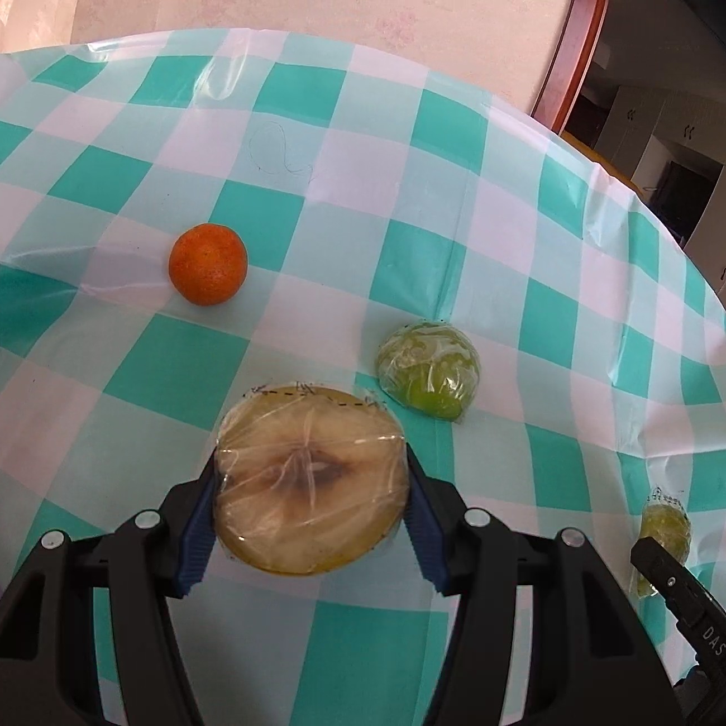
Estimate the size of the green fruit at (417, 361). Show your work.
Actual size ≈ 5.4 cm
Edges: (380, 345), (477, 386)
Apparent size = √((477 - 380)² + (386 - 345)²) = 105 px
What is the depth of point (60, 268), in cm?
15.4
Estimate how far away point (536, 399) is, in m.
0.200
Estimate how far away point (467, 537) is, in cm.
6.8
